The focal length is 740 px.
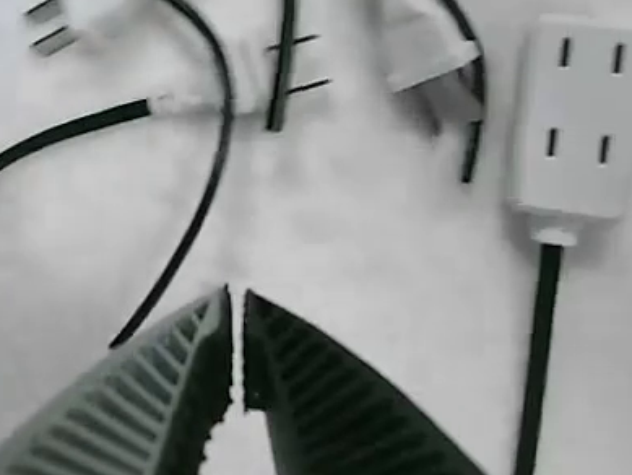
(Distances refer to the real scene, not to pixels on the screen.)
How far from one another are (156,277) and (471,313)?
86 mm

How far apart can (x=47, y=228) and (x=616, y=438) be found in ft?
0.533

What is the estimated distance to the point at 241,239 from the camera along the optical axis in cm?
20.1

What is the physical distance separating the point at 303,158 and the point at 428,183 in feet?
0.108

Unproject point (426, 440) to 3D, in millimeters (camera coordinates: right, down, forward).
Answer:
(14, 26, 99)

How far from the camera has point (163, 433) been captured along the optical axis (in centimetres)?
9.8

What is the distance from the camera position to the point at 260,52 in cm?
18.7

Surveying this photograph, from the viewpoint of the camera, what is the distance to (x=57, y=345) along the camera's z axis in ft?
0.699

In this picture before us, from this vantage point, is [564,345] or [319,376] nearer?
[319,376]

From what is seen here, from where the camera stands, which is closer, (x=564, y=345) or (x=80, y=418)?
(x=80, y=418)

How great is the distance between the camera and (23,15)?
19.0cm

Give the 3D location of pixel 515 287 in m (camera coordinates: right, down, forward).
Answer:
(0.051, 0.012, 0.198)

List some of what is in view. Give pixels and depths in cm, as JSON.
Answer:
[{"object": "white outlet block", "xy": [579, 119], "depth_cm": 18.6}]

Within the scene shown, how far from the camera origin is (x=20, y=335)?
214mm

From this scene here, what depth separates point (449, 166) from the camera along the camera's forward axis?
0.628ft

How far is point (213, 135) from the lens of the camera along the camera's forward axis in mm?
194

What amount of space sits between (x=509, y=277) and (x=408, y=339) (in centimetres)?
3.1
